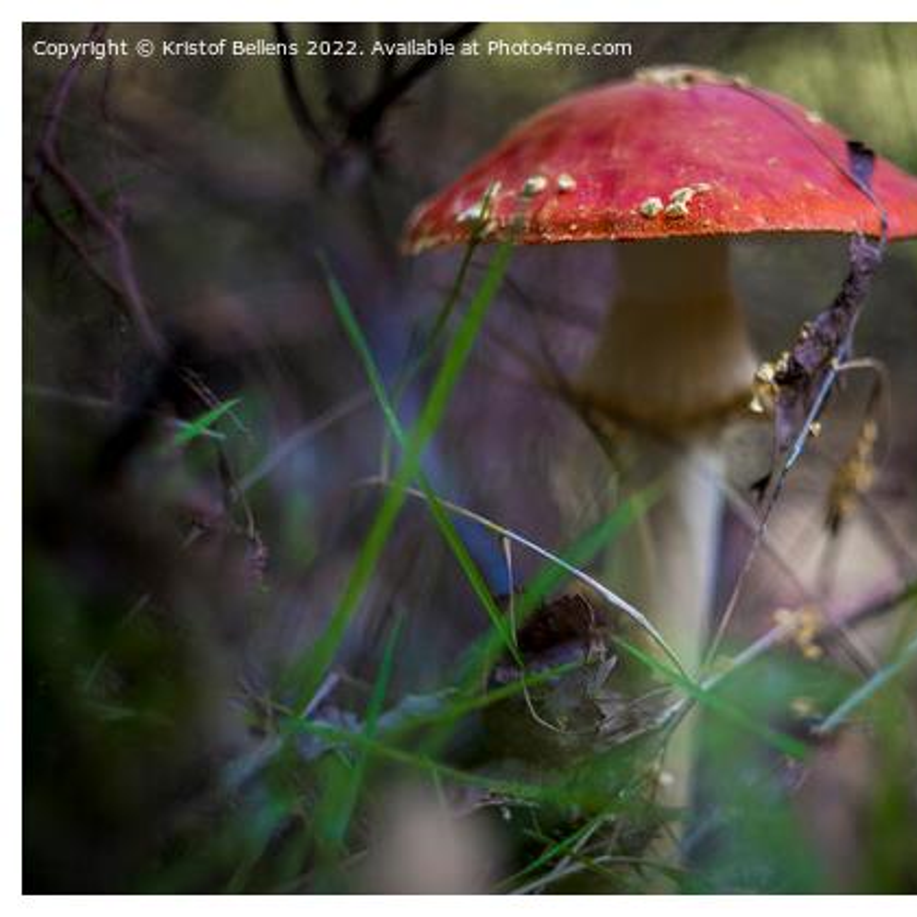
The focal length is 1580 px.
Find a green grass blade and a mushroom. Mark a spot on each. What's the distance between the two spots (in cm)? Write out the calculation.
Green grass blade: at (402, 481), depth ≈ 30.5 cm
Mushroom: at (675, 276), depth ≈ 31.8 cm
Gap in the image plane ≈ 6.7 cm
Depth gap = 31.8 - 30.5 = 1.3 cm
Straight-line distance = √(gap in the image plane² + depth gap²) = √(6.7² + 1.3²) = 6.8 cm
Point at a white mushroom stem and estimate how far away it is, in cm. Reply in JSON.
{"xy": [673, 435], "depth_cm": 32.7}
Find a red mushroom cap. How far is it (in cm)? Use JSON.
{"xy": [675, 173], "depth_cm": 27.4}
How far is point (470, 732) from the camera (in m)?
0.313
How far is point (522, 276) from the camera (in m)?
0.372
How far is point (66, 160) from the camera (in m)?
0.307
